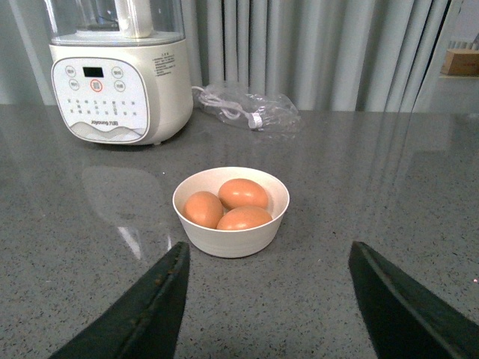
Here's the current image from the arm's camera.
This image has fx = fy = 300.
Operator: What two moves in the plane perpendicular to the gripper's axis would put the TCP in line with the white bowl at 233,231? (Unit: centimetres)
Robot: 1.4 left / 9.6 down
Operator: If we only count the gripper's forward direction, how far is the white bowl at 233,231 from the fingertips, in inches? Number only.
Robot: 5.0
